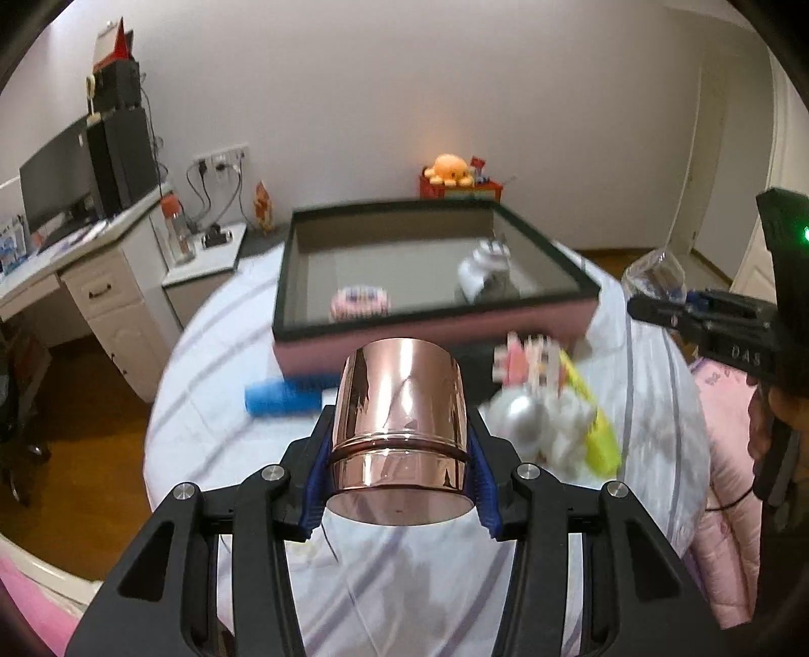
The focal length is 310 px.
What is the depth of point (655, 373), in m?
0.23
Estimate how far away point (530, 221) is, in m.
1.63
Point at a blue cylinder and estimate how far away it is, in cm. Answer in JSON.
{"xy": [283, 400], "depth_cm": 20.4}
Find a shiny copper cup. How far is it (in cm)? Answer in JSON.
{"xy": [402, 420], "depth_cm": 7.4}
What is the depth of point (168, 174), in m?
0.91
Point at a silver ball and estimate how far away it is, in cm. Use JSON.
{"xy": [519, 420], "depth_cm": 16.8}
